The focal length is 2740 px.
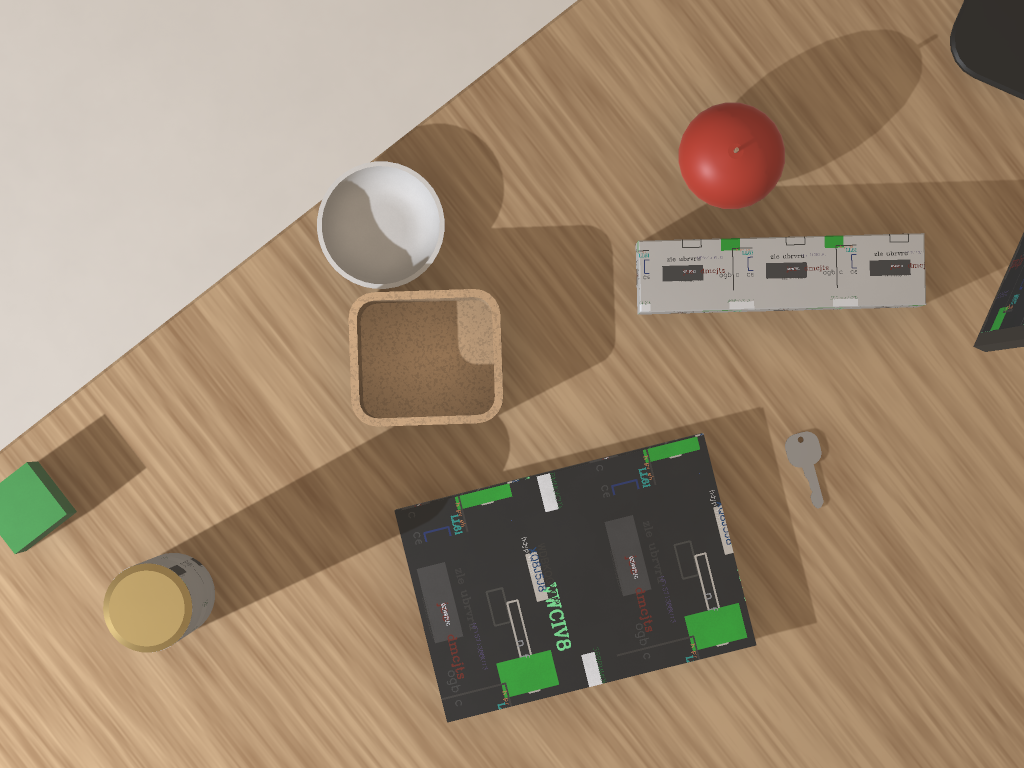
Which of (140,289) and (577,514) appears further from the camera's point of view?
(140,289)

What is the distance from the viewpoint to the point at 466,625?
1.738 m

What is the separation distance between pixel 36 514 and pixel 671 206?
17.64 inches

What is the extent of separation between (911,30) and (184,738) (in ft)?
2.139

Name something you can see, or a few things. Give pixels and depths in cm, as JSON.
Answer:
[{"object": "tray", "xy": [425, 357], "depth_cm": 176.0}, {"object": "book", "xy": [575, 577], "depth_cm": 173.8}]

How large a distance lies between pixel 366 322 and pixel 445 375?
0.061 metres

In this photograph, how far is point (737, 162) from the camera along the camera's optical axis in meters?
1.703

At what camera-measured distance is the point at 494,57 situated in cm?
258.7

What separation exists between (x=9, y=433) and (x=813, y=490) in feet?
3.475

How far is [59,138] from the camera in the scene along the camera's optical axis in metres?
2.586

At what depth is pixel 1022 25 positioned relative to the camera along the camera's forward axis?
175.6 cm

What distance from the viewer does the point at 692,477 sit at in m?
1.739

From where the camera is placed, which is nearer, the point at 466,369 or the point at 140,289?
the point at 466,369

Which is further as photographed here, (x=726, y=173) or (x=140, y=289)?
(x=140, y=289)

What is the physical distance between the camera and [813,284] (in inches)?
67.90

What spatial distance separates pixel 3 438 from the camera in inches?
101.68

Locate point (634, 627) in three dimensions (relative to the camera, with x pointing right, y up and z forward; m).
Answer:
(0.078, -0.154, 1.738)

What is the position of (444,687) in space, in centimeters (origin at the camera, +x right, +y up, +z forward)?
(-4.3, -19.2, 173.7)
